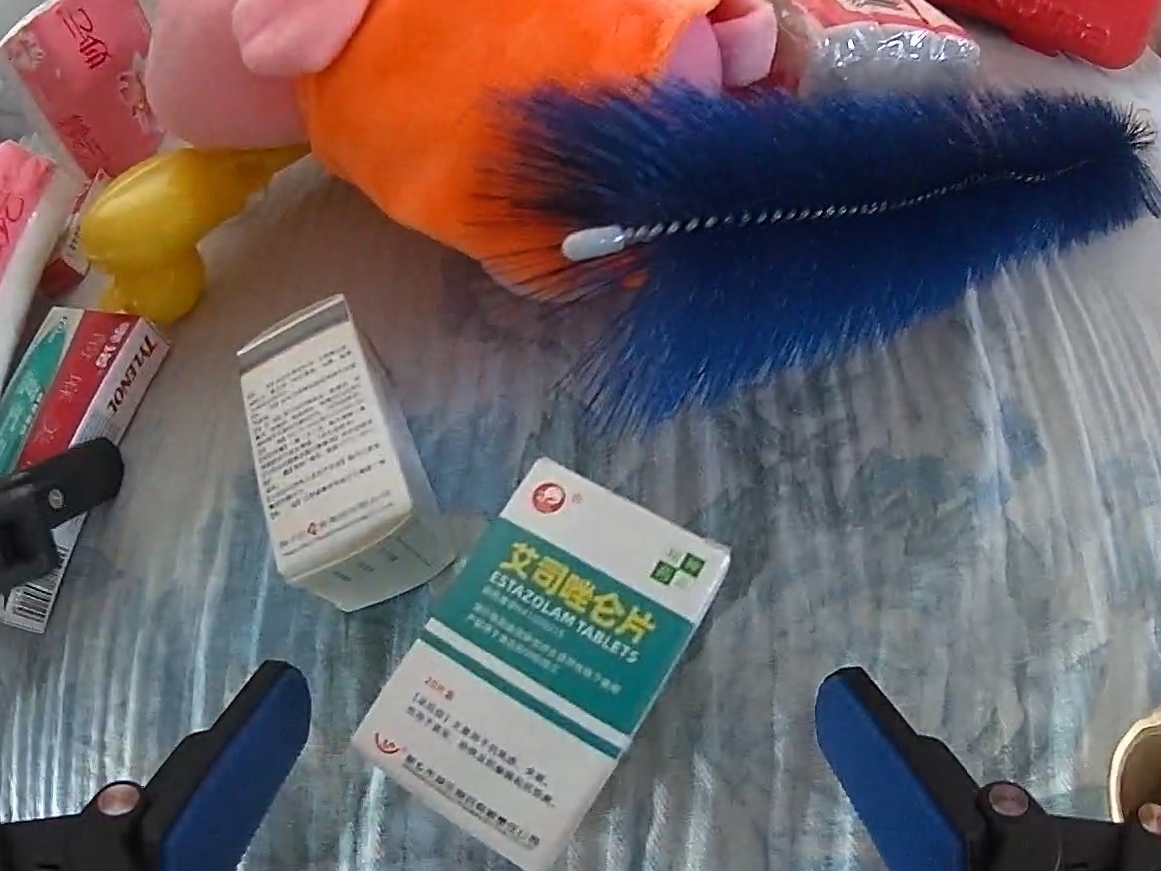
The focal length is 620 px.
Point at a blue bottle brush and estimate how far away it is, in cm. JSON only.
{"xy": [839, 217], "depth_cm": 12.1}
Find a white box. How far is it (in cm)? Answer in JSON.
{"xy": [328, 457], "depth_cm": 11.5}
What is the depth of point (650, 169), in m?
0.10
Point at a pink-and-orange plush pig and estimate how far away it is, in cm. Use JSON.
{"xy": [458, 57], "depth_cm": 10.3}
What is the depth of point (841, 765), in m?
0.09
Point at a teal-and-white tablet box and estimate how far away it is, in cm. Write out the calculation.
Location: (559, 667)
Edges: (439, 598), (644, 721)
Size in the image = sqrt((644 - 439)^2 + (721 - 598)^2) = 239 px
Physical size: about 3.7 cm
Distance from the camera = focal length * physical size / size in the image = 620 * 3.7 / 239 = 9.6 cm
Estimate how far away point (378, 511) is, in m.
0.11
